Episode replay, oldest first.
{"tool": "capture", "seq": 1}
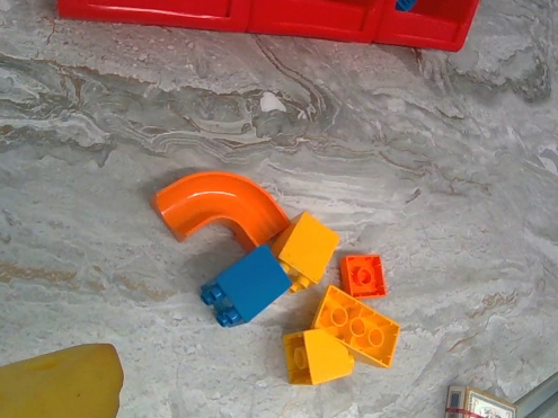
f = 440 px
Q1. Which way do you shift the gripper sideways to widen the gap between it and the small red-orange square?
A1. left

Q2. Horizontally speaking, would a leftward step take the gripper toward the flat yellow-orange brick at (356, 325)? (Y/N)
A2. N

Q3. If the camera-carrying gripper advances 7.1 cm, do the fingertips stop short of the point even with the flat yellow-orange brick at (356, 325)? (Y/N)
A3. Y

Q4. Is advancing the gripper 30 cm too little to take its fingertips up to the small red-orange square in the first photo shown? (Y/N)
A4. N

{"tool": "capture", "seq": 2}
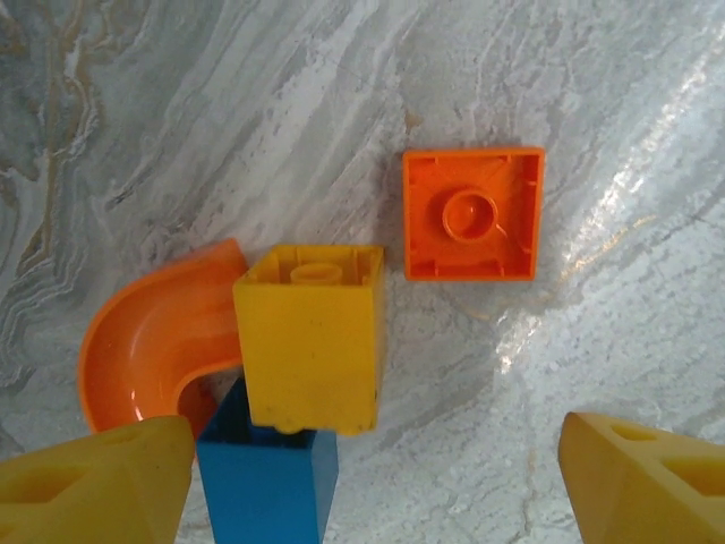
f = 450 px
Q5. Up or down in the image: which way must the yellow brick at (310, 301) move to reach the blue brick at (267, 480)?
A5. down

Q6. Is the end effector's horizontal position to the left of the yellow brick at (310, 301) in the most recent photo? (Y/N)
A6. N

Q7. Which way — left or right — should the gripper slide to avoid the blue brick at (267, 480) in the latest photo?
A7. right

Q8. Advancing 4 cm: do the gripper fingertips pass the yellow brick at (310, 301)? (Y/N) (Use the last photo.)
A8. Y

